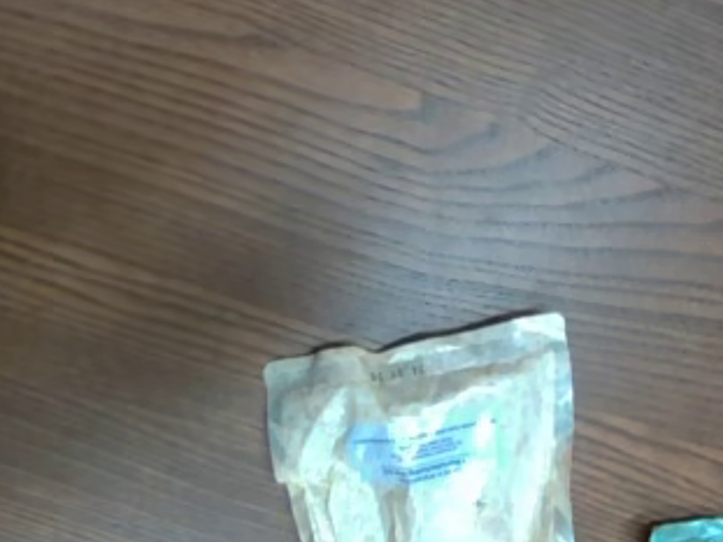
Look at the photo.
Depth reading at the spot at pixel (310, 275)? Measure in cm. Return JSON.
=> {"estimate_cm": 37.2}
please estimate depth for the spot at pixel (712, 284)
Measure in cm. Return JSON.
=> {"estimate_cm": 39.0}
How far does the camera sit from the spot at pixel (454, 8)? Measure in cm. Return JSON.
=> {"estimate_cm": 37.1}
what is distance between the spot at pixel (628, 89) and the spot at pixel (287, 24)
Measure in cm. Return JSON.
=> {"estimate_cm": 17.0}
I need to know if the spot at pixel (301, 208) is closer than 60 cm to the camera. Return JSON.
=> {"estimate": true}
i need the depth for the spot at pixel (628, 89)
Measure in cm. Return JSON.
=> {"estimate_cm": 38.0}
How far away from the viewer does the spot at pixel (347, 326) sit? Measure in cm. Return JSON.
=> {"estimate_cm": 37.5}
